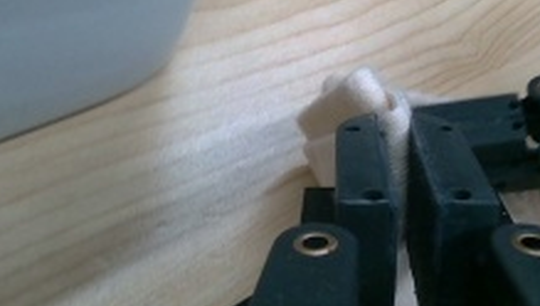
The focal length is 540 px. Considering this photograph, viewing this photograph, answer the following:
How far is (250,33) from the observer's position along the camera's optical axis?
184 mm

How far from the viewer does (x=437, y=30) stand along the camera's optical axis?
21.4 centimetres

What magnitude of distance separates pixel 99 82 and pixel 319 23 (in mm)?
87

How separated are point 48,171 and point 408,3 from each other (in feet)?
0.495

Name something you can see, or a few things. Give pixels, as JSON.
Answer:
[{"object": "sock", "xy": [351, 95]}]

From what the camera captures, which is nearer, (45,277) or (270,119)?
(45,277)

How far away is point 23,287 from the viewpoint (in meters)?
0.128

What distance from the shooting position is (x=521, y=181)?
0.433ft

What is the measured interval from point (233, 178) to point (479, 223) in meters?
0.096

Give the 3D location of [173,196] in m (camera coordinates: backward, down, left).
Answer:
(-0.148, 0.011, 0.025)

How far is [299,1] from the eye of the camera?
19.9 centimetres

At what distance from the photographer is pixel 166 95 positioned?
0.533ft

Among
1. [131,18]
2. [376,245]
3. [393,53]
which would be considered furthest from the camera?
[393,53]

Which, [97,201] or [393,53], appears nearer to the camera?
[97,201]

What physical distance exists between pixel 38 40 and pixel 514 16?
8.18 inches

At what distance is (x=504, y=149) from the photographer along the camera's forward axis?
0.427ft

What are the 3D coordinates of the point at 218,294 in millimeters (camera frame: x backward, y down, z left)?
(-138, 35, 12)

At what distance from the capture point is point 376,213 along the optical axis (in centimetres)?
7.1
